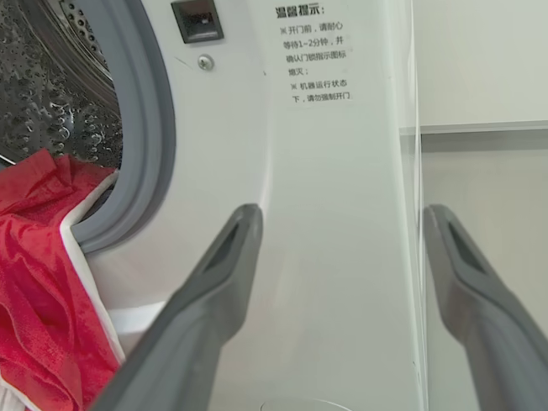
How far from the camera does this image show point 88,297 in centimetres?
34.1

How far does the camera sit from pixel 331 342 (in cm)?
31.0

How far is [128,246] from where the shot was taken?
0.33 m

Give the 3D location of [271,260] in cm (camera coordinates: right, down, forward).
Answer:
(-0.1, 3.5, 26.8)

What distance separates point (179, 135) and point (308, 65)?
0.324 feet

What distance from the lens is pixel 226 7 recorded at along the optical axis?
0.624ft

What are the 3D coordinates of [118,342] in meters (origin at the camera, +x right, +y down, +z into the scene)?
(-0.126, 0.112, 0.363)

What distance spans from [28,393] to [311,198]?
277mm

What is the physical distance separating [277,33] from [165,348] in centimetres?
14.3

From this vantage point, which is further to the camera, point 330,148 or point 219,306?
point 330,148

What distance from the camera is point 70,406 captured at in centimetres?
30.9

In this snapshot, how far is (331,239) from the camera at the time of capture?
0.801ft

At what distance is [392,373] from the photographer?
31.8 cm

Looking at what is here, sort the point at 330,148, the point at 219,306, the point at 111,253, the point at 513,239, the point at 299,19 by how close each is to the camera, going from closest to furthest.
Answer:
the point at 219,306 → the point at 299,19 → the point at 330,148 → the point at 111,253 → the point at 513,239

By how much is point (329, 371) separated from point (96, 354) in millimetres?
187

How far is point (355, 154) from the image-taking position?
20.3 centimetres

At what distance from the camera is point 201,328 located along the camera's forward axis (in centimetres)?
7.5

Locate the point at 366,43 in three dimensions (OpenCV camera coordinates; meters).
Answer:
(0.039, -0.068, 0.167)

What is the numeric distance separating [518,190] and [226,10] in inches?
27.40

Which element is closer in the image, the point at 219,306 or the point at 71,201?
the point at 219,306

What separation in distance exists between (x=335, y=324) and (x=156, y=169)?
0.16 meters

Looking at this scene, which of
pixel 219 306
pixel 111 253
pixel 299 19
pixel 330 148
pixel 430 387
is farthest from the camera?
pixel 430 387
